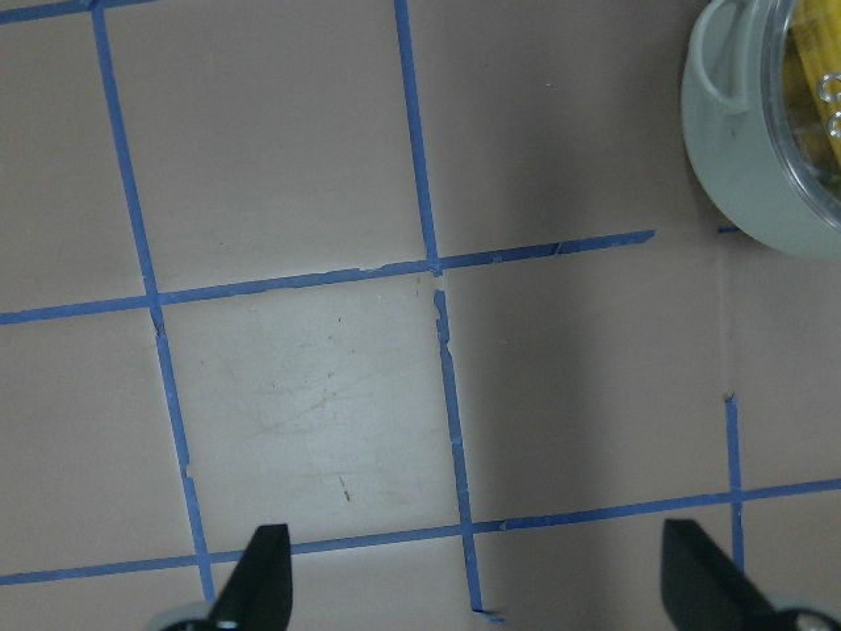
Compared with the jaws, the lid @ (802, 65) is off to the right.
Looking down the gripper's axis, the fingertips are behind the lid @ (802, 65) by 281 millimetres.
